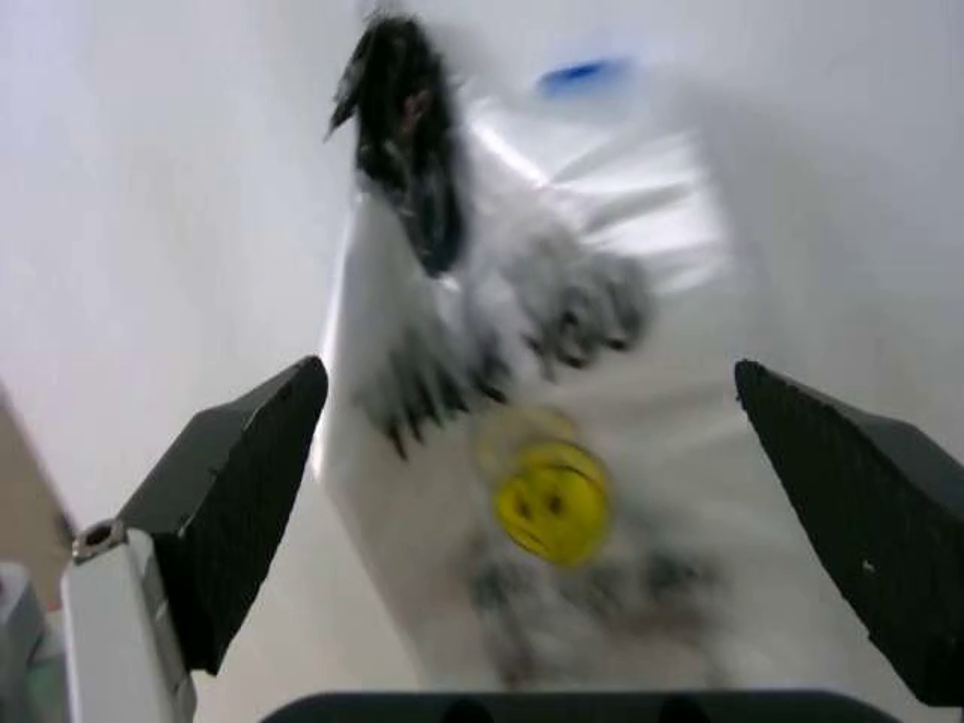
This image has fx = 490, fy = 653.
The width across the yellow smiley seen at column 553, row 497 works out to 8 centimeters.
